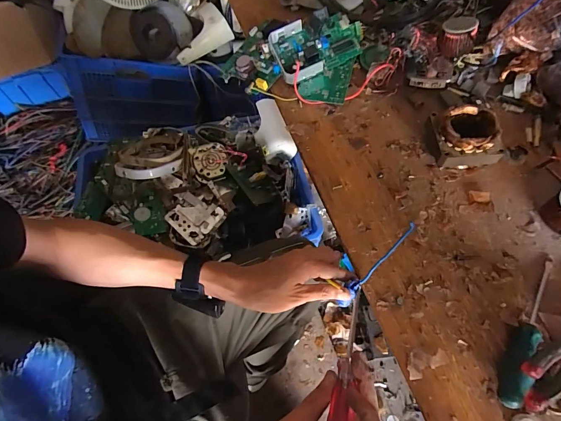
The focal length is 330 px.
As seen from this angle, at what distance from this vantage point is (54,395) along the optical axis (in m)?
0.325

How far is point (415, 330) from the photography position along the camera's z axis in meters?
0.374

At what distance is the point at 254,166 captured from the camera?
0.860 meters

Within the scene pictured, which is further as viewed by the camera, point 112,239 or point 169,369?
point 169,369

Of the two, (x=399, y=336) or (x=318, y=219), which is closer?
(x=399, y=336)

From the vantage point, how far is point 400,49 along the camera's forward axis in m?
0.524

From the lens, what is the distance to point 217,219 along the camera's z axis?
2.582 ft

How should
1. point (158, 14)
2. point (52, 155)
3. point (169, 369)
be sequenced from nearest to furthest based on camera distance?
point (169, 369) < point (158, 14) < point (52, 155)

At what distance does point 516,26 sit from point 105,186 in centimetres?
86.3

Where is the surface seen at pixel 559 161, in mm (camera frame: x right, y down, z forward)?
(380, -66, 451)

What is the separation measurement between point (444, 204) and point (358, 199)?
0.114 metres

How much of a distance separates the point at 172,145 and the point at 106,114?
564mm

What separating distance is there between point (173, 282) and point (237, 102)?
1068 mm

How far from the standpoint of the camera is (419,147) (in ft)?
1.606

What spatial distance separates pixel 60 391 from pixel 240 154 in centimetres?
60.4

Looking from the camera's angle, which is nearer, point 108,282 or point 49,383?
point 49,383

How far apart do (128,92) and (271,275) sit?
1156 millimetres

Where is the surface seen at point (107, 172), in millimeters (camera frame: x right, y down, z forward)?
(-457, -101, 878)

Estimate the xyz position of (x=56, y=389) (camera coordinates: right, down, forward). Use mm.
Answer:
(-223, 178, 326)

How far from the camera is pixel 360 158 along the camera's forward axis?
0.493m

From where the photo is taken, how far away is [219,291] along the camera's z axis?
1.310 ft

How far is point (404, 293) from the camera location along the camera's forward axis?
0.394 meters

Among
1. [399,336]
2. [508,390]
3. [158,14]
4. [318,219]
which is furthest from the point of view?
[158,14]
